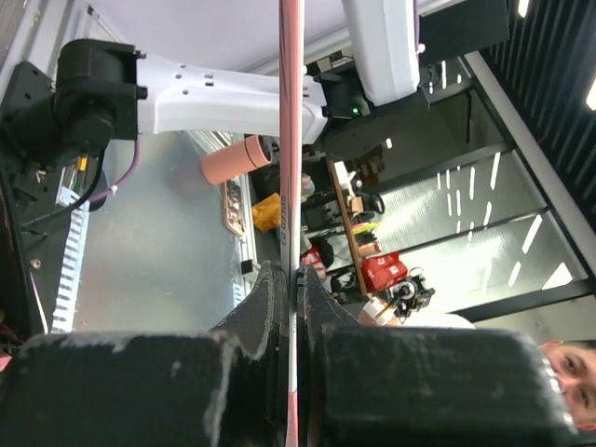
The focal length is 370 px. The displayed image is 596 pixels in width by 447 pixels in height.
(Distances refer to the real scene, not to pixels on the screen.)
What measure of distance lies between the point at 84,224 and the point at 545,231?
384.1 cm

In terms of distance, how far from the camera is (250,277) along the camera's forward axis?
30.33 inches

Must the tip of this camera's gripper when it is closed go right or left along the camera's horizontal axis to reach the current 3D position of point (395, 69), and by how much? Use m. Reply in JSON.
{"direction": "right", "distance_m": 0.097}

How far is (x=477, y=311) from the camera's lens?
10.791 ft

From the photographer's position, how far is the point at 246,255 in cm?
81.2

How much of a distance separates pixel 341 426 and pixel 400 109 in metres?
0.394

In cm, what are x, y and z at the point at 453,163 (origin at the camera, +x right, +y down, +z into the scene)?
(160.0, -64.1, 375.9)

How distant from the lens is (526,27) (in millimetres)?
3224

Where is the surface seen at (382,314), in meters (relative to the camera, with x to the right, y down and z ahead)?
(0.187, 0.199, 0.819)

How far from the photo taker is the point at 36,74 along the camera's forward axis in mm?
416

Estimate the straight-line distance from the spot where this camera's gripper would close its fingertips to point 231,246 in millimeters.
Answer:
627

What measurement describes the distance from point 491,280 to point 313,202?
5.902ft

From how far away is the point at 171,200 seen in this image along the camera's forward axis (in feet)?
2.007

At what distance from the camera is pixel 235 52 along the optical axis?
66.2cm

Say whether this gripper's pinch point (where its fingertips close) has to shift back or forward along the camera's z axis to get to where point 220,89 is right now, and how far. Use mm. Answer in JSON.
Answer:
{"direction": "forward", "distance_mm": 209}

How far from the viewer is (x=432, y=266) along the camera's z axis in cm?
355.7

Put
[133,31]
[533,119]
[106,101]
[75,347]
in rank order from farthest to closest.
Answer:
[533,119]
[133,31]
[106,101]
[75,347]

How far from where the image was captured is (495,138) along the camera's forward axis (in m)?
3.771

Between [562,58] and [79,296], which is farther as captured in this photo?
[562,58]

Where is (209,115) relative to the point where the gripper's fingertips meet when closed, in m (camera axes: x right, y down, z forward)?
(-0.086, -0.128, 0.217)

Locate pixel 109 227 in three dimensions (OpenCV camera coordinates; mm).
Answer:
(-240, 3, 460)

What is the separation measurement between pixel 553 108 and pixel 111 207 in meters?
3.856

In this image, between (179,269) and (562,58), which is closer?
(179,269)

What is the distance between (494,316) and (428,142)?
191.5 centimetres

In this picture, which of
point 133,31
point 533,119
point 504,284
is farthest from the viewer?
point 533,119

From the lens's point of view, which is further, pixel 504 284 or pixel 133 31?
pixel 504 284

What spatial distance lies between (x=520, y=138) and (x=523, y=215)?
80.0 cm
